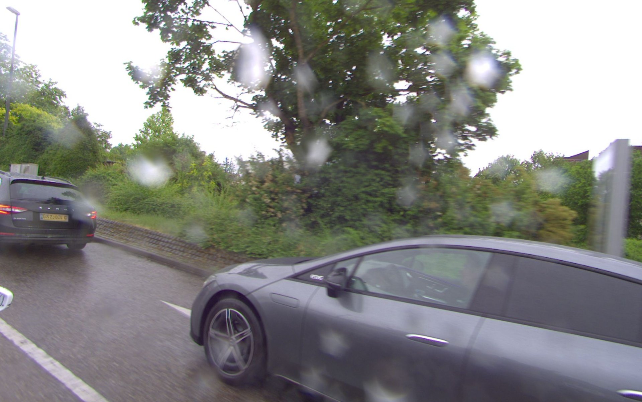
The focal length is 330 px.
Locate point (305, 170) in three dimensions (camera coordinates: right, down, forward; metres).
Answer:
(-0.40, -0.91, 7.95)

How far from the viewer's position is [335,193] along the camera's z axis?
761 cm

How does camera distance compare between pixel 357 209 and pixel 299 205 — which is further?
pixel 299 205

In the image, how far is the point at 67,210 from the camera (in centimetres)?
614

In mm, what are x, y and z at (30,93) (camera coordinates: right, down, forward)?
(-31868, -12246, 36060)

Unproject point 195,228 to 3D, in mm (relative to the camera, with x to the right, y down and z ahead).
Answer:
(-3025, 433, 7880)

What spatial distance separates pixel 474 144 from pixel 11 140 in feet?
79.5

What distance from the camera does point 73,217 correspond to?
6253 millimetres

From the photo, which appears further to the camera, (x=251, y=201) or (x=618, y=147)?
(x=251, y=201)

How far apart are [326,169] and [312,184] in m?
0.50

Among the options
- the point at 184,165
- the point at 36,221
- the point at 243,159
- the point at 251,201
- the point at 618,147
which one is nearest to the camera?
the point at 618,147

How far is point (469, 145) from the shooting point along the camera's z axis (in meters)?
7.29

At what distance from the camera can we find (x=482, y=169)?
7108cm

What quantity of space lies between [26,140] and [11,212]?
17256 mm

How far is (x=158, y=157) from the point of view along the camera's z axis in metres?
18.6

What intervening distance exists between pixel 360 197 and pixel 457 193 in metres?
1.88

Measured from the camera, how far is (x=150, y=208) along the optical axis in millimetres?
11806

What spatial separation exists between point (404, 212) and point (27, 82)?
49542 mm

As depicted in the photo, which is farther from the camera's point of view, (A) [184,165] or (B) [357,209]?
(A) [184,165]

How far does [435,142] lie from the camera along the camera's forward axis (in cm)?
729

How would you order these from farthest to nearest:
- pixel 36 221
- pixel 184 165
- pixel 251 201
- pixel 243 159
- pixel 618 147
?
1. pixel 184 165
2. pixel 243 159
3. pixel 251 201
4. pixel 36 221
5. pixel 618 147

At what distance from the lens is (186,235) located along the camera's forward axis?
26.0 feet

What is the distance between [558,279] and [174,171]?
16985 millimetres
